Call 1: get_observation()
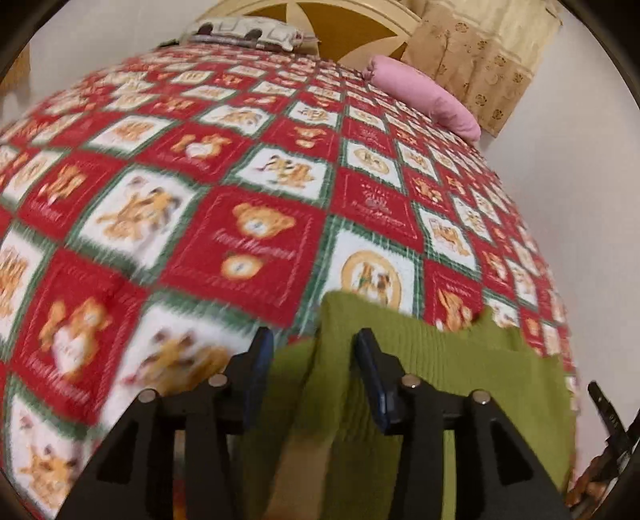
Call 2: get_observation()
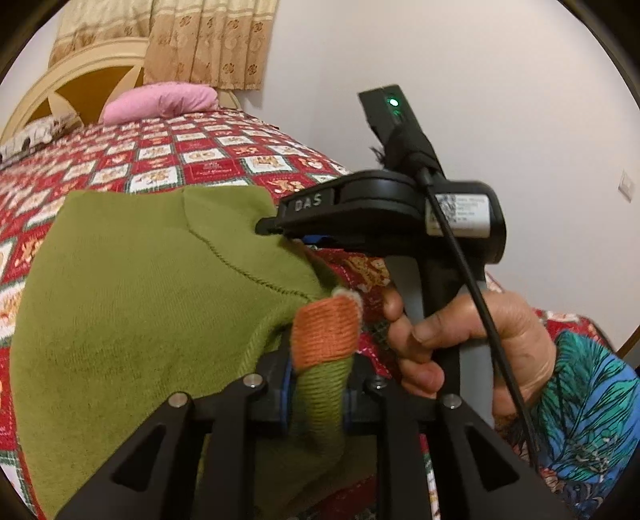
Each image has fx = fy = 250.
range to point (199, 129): 61.4 cm
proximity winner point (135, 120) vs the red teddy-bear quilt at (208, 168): the red teddy-bear quilt at (208, 168)
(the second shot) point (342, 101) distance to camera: 134.6 cm
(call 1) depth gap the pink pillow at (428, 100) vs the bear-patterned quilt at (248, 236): 51.8 cm
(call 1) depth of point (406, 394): 7.1 cm
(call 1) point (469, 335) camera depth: 16.3 cm
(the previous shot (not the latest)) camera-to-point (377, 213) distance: 21.3 cm
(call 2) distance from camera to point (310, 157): 53.8 cm
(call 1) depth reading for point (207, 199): 16.2 cm
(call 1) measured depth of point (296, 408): 10.0 cm
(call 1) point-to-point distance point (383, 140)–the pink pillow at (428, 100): 62.5 cm
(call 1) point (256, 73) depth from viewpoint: 40.3 cm
